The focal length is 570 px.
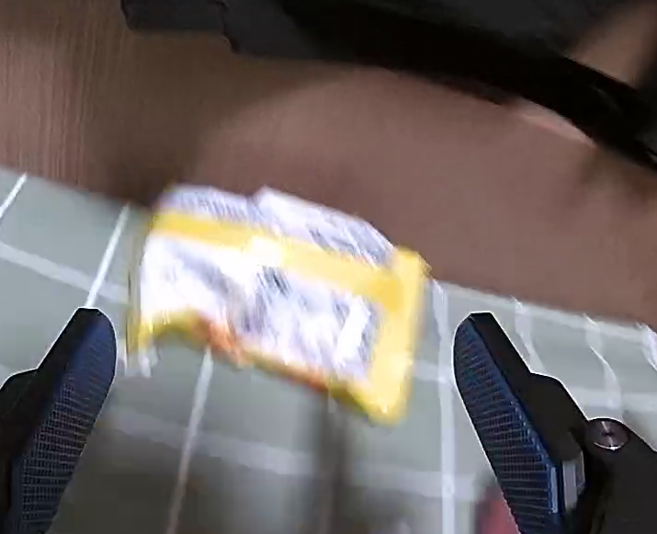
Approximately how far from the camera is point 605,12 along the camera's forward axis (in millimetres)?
162

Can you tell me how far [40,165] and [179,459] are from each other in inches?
5.45

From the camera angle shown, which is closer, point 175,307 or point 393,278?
point 175,307

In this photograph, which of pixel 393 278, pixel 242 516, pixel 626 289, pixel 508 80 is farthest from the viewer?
pixel 626 289

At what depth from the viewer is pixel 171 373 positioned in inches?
7.74

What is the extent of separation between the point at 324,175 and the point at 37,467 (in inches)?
6.81

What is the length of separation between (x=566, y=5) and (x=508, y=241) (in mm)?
118

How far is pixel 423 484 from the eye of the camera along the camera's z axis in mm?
202

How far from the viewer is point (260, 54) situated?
0.172 m

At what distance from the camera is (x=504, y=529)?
183 millimetres

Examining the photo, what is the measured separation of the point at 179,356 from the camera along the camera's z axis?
20.2 cm

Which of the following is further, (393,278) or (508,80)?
(393,278)

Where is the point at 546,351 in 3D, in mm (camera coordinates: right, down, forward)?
(108, 45, 266)

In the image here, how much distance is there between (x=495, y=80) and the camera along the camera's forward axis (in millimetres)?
199

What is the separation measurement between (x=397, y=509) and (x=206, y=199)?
0.138 meters

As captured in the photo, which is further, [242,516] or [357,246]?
[357,246]

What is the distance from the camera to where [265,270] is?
0.663 ft

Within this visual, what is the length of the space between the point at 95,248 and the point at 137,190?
0.108 ft

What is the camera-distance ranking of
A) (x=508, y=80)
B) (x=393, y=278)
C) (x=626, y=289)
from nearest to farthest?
1. (x=508, y=80)
2. (x=393, y=278)
3. (x=626, y=289)

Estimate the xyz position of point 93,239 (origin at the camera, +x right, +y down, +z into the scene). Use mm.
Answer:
(-96, -9, 218)

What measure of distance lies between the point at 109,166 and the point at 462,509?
0.651 feet

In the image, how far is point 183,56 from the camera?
18.7 centimetres

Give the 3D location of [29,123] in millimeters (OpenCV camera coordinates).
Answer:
(-124, -56, 205)
